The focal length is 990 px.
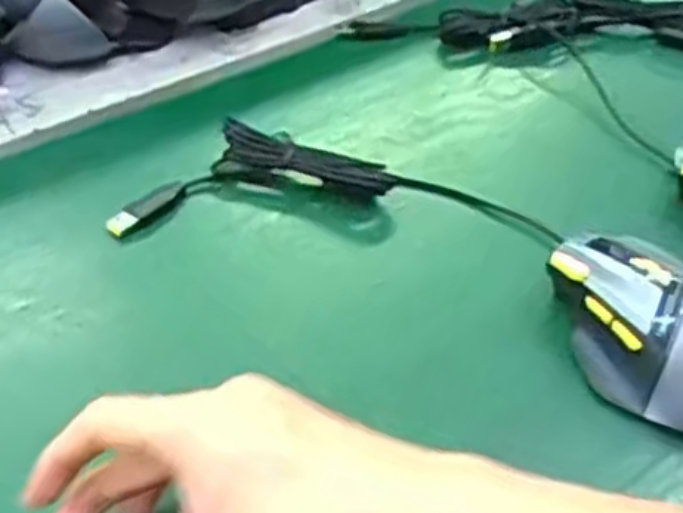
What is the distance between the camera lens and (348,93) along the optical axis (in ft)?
1.98

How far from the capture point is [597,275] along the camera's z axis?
18.62 inches

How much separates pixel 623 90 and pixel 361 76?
16.9cm

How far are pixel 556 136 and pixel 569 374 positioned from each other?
0.18 meters

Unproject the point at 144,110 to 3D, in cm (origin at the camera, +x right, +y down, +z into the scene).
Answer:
(-11.8, -8.8, 58.7)

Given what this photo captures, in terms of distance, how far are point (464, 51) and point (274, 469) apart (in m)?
0.41

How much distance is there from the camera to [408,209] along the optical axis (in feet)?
1.80

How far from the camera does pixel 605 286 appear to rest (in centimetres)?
46.9

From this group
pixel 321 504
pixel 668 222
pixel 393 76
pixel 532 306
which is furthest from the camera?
pixel 393 76

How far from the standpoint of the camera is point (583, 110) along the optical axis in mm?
618

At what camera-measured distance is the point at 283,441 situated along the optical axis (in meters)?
0.33

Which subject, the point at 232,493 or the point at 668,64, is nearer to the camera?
the point at 232,493

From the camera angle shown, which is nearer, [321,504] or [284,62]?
[321,504]

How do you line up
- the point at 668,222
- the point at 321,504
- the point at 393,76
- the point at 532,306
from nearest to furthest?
the point at 321,504, the point at 532,306, the point at 668,222, the point at 393,76

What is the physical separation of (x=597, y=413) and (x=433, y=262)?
119mm

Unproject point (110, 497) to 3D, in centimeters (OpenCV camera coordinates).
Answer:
(-8.8, 9.2, 38.6)

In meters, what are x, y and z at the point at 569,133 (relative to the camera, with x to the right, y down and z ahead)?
(0.141, -0.076, 0.604)

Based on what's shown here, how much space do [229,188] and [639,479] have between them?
10.22 inches

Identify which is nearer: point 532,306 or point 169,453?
point 169,453

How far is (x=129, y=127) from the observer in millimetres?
588

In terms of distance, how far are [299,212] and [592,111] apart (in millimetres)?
208

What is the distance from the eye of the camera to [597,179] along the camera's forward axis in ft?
1.91

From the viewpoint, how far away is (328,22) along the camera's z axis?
656 mm
